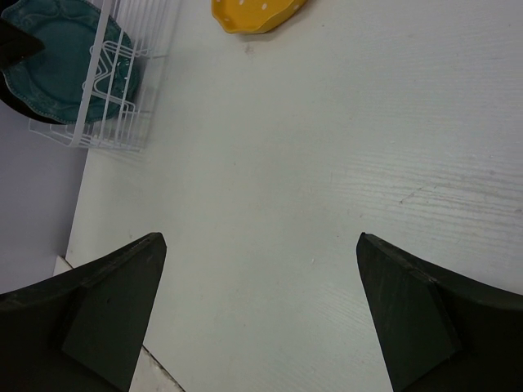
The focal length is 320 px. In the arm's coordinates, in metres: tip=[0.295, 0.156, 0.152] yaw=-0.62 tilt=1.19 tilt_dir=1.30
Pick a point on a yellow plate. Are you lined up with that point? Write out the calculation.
Yellow plate: at (248, 16)
Going straight down, the gripper lands at: (384, 248)
Gap right in the image ≈ -0.140 m
Gap up in the image ≈ 0.289 m
Image right, in the arm's axes = (cos(yaw), sin(yaw)) = (cos(-0.62), sin(-0.62)) = (0.814, -0.581)
Image up, in the arm's axes = (-sin(yaw), cos(yaw)) = (0.581, 0.814)
Move = gap right * image right + gap up * image up = -0.140 * (0.814, -0.581) + 0.289 * (0.581, 0.814) = (0.054, 0.317) m
Target = tip + move = (0.295, 0.156) + (0.054, 0.317) = (0.349, 0.473) m
Length of the move = sqrt(0.054^2 + 0.317^2) = 0.322 m
Lined up (within 0.02 m)? 0.322 >= 0.02, so no
